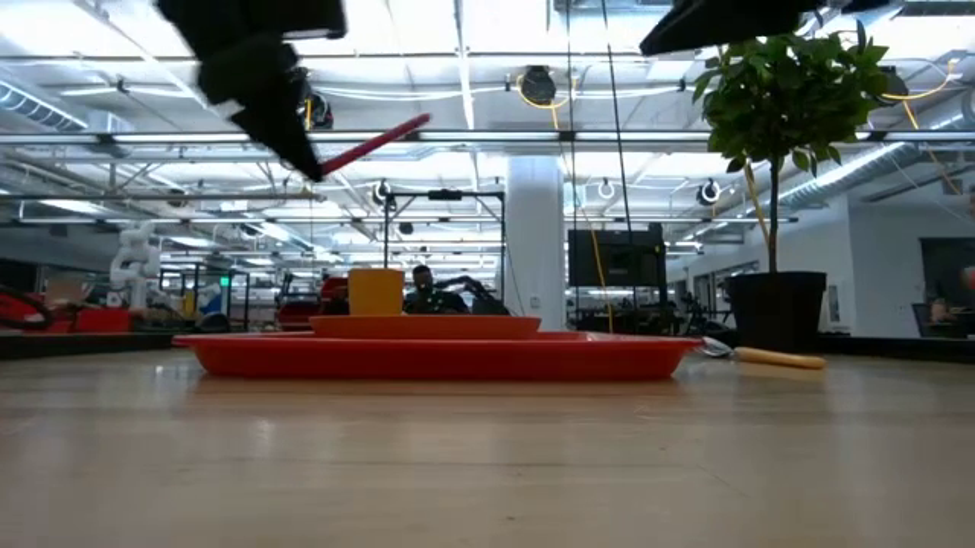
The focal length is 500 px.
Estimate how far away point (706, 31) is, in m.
0.312
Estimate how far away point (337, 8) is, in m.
0.348
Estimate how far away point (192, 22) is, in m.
0.324
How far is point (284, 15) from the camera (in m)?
0.336
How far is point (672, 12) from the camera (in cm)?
33.3
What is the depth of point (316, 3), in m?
0.342
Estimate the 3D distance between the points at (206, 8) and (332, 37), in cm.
9.4
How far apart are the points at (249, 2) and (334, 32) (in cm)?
6.7
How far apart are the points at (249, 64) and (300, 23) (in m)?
0.082
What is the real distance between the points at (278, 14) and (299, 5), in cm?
1.6
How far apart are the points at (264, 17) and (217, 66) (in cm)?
7.7
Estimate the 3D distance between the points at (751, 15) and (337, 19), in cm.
27.3
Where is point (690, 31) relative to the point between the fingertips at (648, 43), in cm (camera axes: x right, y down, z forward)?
2.2, -0.1, -1.4
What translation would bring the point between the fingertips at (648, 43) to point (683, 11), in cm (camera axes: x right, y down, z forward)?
1.6, -1.1, -1.8
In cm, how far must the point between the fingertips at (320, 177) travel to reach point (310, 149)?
2.8
